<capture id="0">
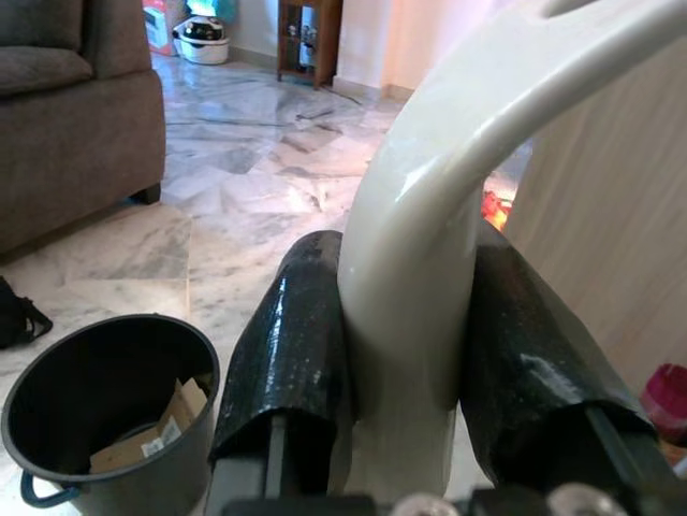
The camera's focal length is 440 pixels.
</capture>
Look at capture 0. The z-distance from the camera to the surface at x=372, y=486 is 7.9 cm.
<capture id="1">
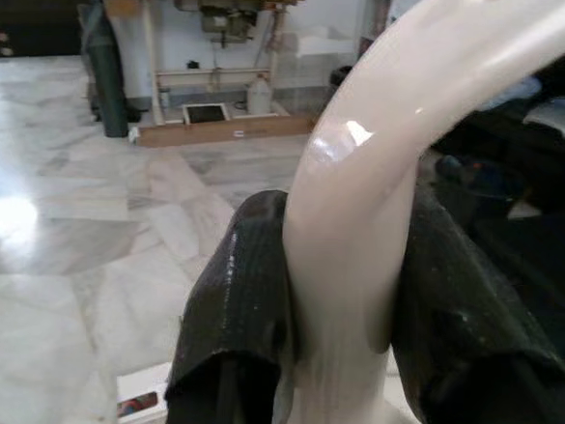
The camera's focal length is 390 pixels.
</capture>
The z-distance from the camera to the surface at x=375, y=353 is 7.5 cm.
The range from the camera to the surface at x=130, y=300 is 110.4 cm.
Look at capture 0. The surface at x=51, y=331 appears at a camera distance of 100.9 cm.
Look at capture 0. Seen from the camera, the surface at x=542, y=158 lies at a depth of 79.8 cm.
